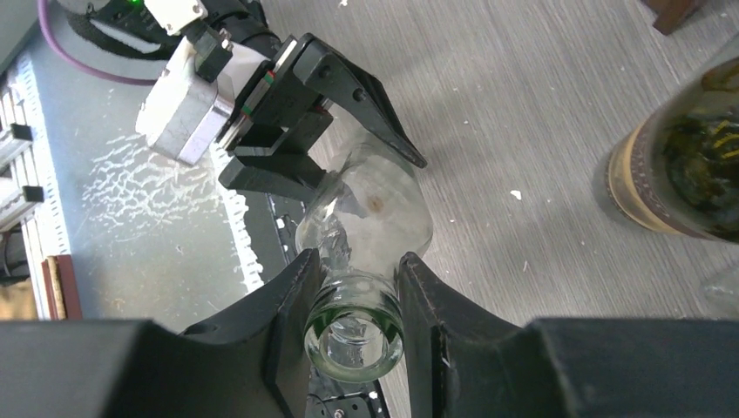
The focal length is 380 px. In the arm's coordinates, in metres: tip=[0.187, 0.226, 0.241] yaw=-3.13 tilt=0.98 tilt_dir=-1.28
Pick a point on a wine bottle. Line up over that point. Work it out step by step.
Wine bottle: at (673, 163)
Where the gripper would land: (451, 243)
Error right in the image ≈ 0.116 m
Error up in the image ≈ 0.038 m
Image right, in the arm's axes = (cos(yaw), sin(yaw)) = (cos(-3.13), sin(-3.13)) = (-1.000, -0.012)
Image up, in the arm's axes = (-sin(yaw), cos(yaw)) = (0.012, -1.000)
Move = error right · image right + error up · image up = 0.116 · (-1.000, -0.012) + 0.038 · (0.012, -1.000) = (-0.116, -0.039) m
Goal = tip + move = (0.187, 0.226) + (-0.116, -0.039) = (0.071, 0.187) m
Length of the move = √((-0.116)² + (-0.039)²) = 0.122 m
Already lined up (within 0.02 m)? 0.122 ≥ 0.02, so no
